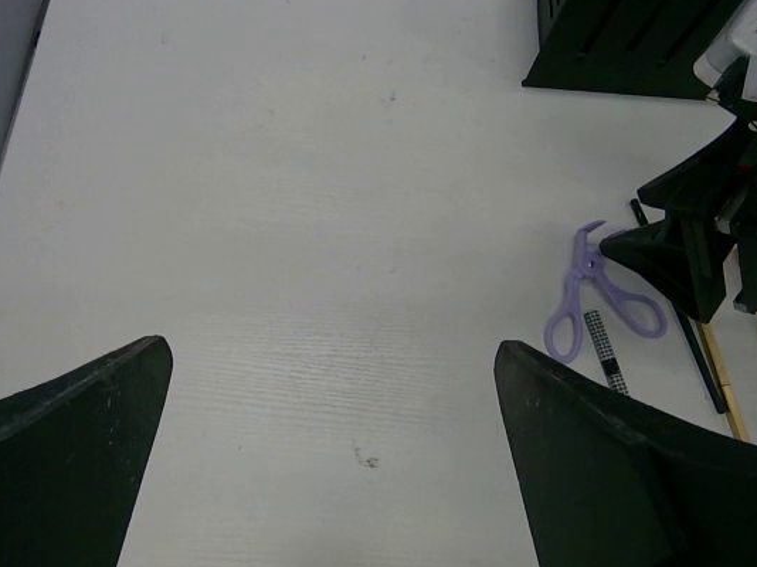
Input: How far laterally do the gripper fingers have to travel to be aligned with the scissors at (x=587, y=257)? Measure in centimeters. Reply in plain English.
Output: Approximately 17.5 centimeters right.
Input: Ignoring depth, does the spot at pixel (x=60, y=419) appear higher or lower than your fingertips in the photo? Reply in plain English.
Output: The spot at pixel (x=60, y=419) is lower in the photo.
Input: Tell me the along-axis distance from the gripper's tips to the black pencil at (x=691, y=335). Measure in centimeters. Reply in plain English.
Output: About 13.8 centimeters.
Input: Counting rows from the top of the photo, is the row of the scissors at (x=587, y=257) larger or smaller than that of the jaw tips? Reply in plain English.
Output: The row number is smaller for the scissors at (x=587, y=257).
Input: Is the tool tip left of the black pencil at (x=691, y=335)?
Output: Yes
